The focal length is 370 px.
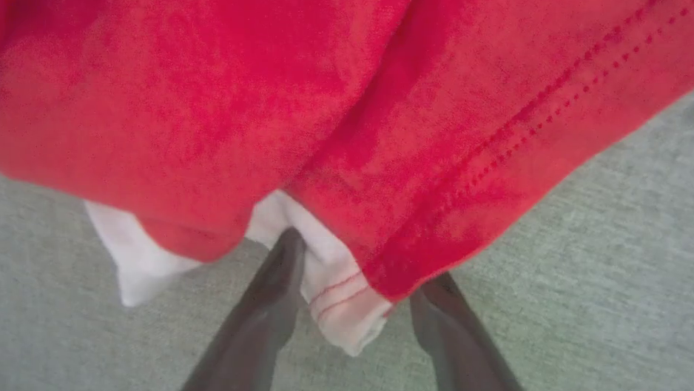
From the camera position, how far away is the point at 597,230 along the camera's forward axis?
93mm

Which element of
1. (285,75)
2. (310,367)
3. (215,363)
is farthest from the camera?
(310,367)

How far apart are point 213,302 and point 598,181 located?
110 millimetres

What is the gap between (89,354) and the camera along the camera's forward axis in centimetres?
11.7

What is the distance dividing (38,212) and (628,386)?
0.590 feet

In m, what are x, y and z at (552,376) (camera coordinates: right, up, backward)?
(0.056, -0.049, -0.098)

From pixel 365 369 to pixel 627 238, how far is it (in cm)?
7.9

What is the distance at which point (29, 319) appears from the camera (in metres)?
0.117

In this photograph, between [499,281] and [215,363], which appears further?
[499,281]

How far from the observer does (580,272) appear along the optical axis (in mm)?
95

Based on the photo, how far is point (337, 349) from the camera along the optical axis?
0.108m

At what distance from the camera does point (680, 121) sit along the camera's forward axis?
8.7 centimetres

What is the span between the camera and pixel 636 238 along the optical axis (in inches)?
3.61

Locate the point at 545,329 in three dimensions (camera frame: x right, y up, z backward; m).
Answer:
(0.053, -0.036, -0.097)

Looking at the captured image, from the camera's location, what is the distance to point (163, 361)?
114 mm

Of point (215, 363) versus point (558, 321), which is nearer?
point (215, 363)
